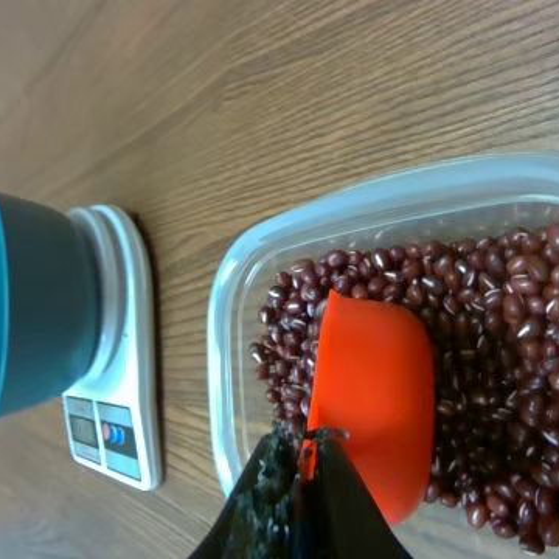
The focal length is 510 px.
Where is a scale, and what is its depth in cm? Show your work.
Position in the image: (109, 402)
Endpoints: (100, 205), (115, 478)
Size in pixels = sqrt((115 - 100)^2 + (478 - 205)^2) = 273 px
Actual size: about 21.5 cm
Depth = focal length * actual size / size in pixels = 510 * 21.5 / 273 = 40.2 cm
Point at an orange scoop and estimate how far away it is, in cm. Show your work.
Position in the image: (371, 390)
Endpoints: (311, 401), (432, 417)
Size in pixels = sqrt((432 - 311)^2 + (417 - 401)^2) = 122 px
Actual size: about 3.1 cm
Depth = focal length * actual size / size in pixels = 510 * 3.1 / 122 = 13.0 cm
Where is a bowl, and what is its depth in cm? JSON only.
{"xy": [458, 199], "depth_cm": 12.7}
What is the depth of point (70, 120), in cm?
53.7
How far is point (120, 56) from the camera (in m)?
0.449
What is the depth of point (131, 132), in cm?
42.5
